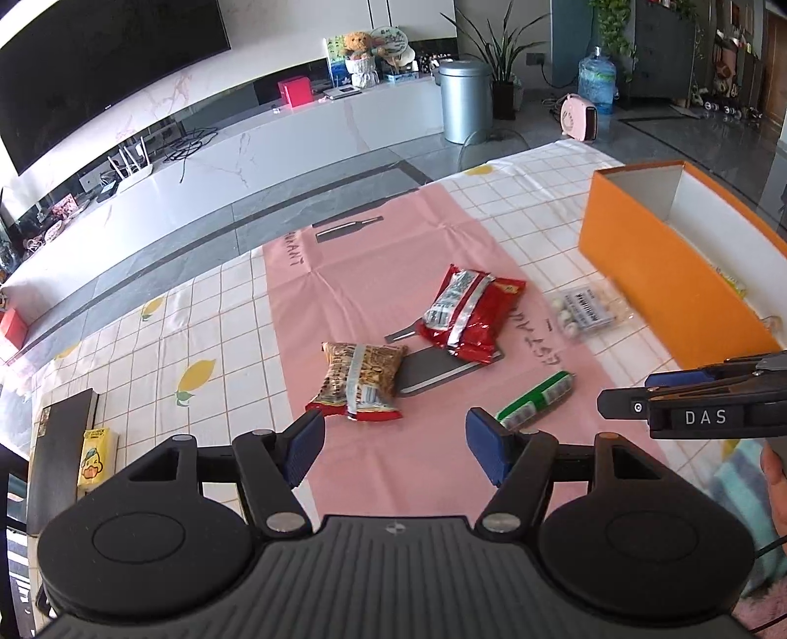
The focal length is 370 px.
Question: Is the red snack packet @ (466, 318) less than 10 centimetres wide?
Answer: yes

Question: Relative to the box @ (659, 227), how far left/right, up/down and forward/back is the red snack packet @ (466, 318), using the camera's directions? Give it in centimetres. Count right and down and forward as positive.
Answer: -18.9, 8.8, 6.9

Question: Taking the pink paper runner @ (364, 285) as the fixed target, in which direction, right or left, must the box @ (659, 227) travel within the frame?
Answer: left

Question: Looking at the box @ (659, 227), would the pink paper runner @ (364, 285) have to come closer to the camera or go farther from it to end up there?
Answer: closer

